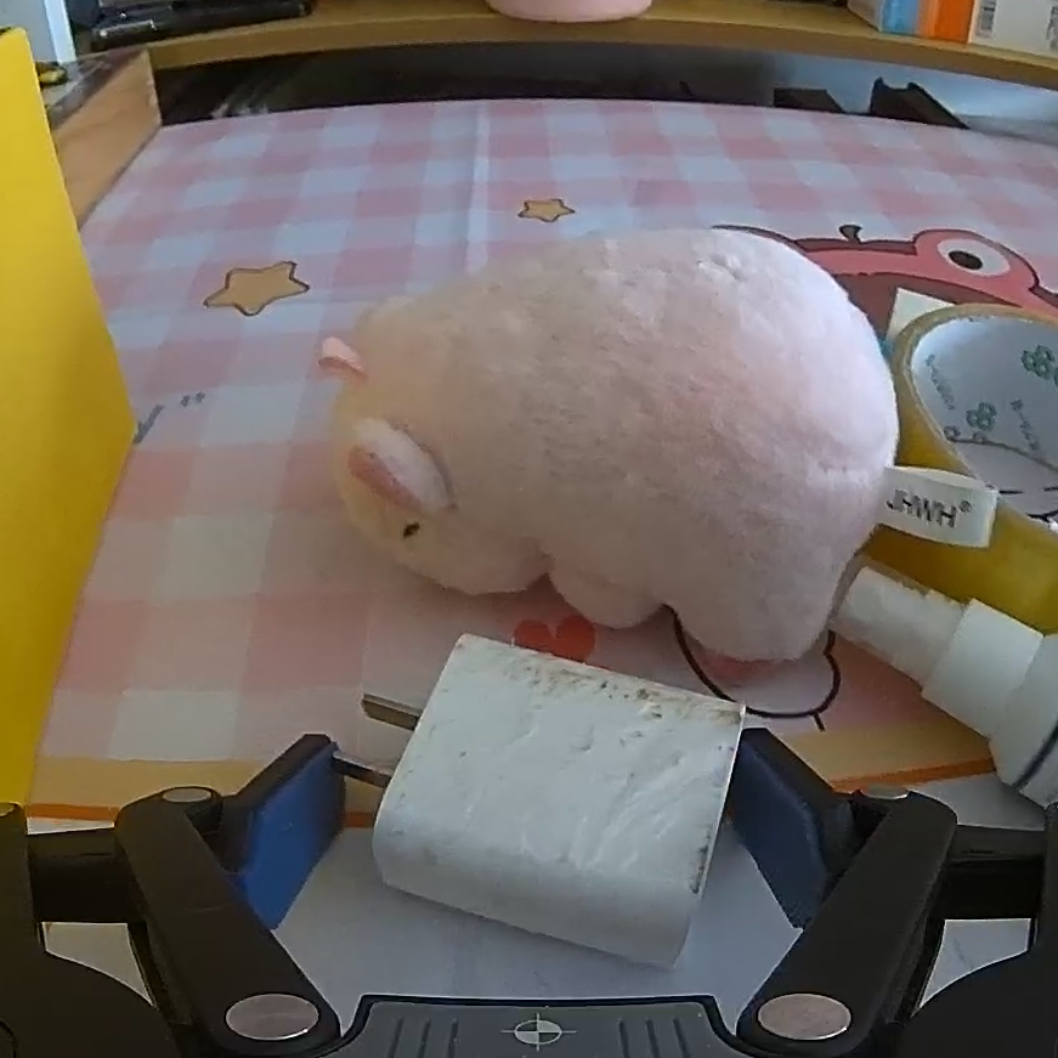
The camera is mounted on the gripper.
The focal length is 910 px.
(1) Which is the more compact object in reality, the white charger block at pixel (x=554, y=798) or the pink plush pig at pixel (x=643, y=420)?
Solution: The white charger block
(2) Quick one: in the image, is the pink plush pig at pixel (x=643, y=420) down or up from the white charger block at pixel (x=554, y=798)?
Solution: Up
